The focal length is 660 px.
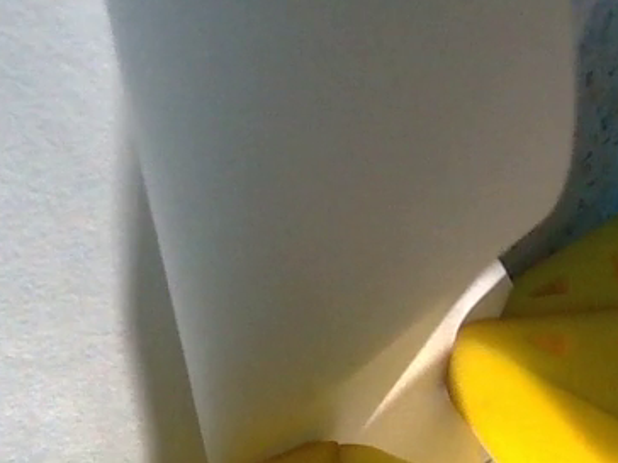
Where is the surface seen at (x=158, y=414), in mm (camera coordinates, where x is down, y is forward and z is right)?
(20, 74, -17)

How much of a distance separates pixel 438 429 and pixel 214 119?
69 mm

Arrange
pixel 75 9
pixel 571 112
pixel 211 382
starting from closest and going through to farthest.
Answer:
1. pixel 75 9
2. pixel 211 382
3. pixel 571 112

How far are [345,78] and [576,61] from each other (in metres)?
0.043

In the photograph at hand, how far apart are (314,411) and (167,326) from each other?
28mm

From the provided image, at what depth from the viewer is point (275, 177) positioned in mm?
71

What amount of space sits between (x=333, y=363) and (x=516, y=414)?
0.028 metres

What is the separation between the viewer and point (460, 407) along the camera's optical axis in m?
0.105

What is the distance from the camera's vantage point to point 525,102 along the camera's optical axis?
0.091m

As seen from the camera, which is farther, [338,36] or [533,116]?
[533,116]

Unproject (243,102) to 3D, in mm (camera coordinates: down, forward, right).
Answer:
(-13, 65, -6)

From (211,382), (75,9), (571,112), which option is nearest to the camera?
(75,9)

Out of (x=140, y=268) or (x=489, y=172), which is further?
(x=489, y=172)

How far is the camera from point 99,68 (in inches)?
2.21

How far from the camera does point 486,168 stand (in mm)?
91

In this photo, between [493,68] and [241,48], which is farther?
[493,68]

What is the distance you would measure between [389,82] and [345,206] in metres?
0.015

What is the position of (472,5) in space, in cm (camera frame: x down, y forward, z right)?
(-2.7, 7.9, 2.0)

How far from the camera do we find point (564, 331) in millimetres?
90

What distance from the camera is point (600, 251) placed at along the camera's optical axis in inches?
4.07

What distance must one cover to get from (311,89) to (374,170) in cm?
1.4

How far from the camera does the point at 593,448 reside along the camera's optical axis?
79mm

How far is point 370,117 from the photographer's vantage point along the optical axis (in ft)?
0.249
